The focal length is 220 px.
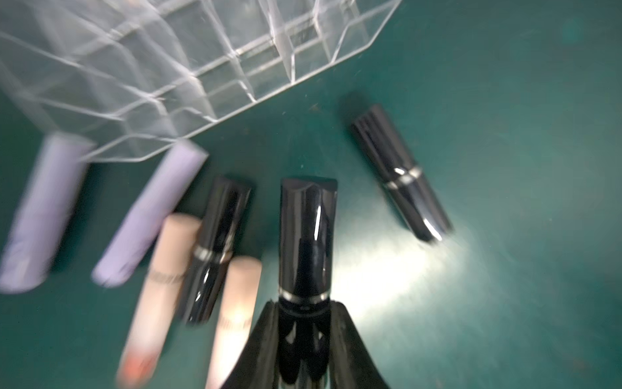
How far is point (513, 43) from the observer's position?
12.7 cm

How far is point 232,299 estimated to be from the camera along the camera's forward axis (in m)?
0.122

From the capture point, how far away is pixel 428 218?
0.386 ft

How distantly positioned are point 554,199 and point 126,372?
26.9 centimetres

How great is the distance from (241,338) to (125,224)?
0.086 meters

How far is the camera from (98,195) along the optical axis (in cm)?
12.4

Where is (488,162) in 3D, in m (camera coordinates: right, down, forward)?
(0.106, -0.018, 0.136)

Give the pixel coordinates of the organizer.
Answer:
(183,65)

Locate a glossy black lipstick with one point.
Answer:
(305,237)

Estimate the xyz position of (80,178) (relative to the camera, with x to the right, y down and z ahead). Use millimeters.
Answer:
(-130, -8, 121)

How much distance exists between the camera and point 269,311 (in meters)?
0.085

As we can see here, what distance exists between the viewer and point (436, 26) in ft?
0.406

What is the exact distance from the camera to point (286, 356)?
0.254 feet

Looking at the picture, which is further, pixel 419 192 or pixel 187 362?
pixel 187 362

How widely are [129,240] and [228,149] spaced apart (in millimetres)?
69

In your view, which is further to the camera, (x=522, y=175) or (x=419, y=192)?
(x=522, y=175)

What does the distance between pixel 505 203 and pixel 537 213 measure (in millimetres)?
22

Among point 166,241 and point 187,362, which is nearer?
point 166,241

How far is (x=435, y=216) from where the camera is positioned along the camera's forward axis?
0.117 m
